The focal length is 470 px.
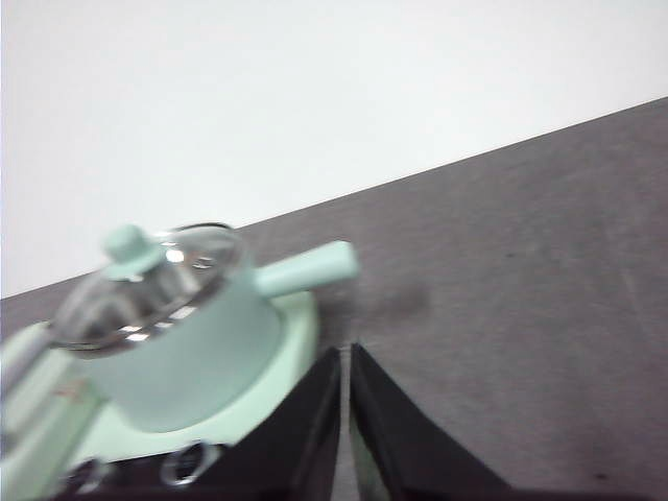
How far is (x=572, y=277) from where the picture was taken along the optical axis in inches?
16.51

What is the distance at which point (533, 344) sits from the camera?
0.372 m

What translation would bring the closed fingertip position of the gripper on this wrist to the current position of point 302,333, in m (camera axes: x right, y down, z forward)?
(-0.035, 0.043, 0.277)

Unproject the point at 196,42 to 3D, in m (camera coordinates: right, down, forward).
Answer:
(-0.210, -0.298, 0.682)

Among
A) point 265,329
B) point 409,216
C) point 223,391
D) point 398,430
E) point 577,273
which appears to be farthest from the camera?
point 409,216

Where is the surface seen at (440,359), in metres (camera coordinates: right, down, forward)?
(0.082, 0.093, 0.394)

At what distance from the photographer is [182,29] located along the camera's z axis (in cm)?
67.5

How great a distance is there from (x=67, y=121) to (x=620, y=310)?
80.0 centimetres

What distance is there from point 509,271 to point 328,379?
0.392 m

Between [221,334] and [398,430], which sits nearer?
[398,430]

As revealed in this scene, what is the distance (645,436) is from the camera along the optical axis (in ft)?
0.931

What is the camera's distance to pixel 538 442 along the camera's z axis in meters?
0.305

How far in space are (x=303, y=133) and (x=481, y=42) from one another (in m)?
0.285

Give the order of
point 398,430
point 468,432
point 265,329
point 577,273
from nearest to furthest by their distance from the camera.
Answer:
point 398,430 → point 468,432 → point 265,329 → point 577,273

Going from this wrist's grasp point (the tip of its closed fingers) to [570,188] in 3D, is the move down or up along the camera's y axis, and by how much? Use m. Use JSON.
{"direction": "up", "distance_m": 0.099}

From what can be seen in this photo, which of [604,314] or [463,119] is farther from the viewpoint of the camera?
[463,119]

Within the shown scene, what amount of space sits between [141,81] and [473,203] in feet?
1.712

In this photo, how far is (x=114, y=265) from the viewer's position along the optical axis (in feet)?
1.194

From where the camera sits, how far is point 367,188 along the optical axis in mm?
753

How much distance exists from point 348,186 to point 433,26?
0.264 m

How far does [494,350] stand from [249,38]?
1.783ft

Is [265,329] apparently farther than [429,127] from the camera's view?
No

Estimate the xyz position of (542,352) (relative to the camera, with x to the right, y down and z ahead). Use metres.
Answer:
(0.153, 0.080, 0.363)

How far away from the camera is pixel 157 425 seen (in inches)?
13.95

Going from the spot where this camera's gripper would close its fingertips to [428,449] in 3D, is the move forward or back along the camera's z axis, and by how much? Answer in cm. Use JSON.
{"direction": "back", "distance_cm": 4.8}

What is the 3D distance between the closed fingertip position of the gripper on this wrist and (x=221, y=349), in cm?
24.1

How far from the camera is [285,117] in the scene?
2.376 ft
